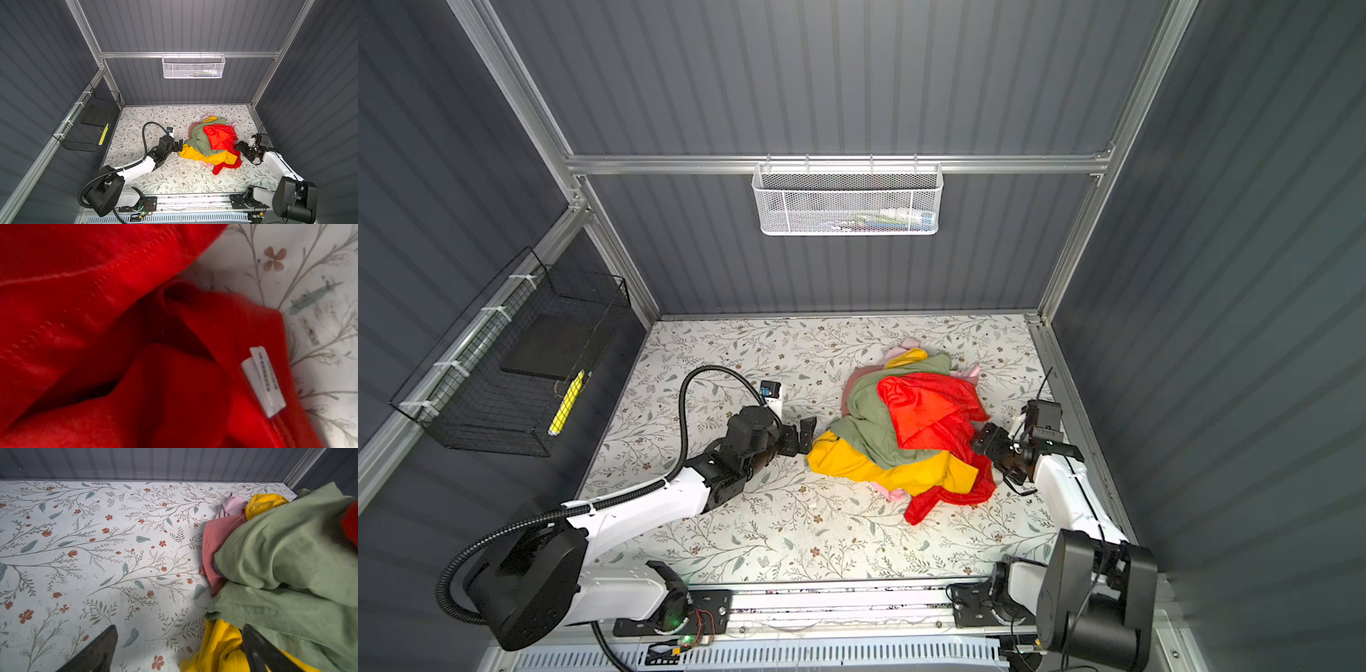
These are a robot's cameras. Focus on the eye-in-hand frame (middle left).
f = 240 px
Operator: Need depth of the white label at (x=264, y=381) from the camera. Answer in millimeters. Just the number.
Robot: 102
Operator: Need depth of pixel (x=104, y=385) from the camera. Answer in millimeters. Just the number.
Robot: 118
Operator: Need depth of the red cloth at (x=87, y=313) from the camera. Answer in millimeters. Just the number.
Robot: 106
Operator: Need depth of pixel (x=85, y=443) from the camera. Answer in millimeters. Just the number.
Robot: 94
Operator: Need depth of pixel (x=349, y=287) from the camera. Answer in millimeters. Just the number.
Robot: 103
